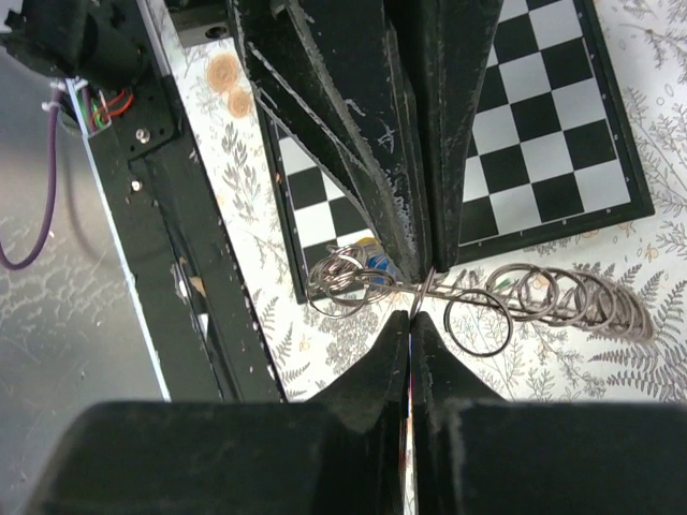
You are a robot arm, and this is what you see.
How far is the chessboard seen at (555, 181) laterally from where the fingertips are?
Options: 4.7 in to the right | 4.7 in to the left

4.7 in to the right

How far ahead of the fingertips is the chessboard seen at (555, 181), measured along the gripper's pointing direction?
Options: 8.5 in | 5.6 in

8.5 in

